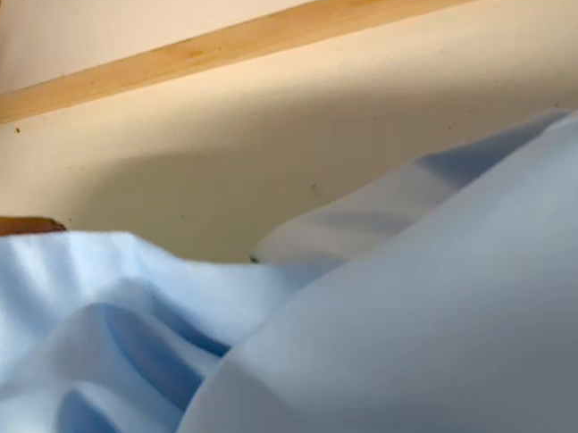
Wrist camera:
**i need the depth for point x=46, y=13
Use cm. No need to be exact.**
44 centimetres

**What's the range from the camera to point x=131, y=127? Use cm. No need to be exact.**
36 centimetres

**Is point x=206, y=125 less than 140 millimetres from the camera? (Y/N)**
N

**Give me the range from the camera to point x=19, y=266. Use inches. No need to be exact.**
6 inches

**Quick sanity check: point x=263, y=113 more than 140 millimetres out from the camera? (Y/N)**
Y

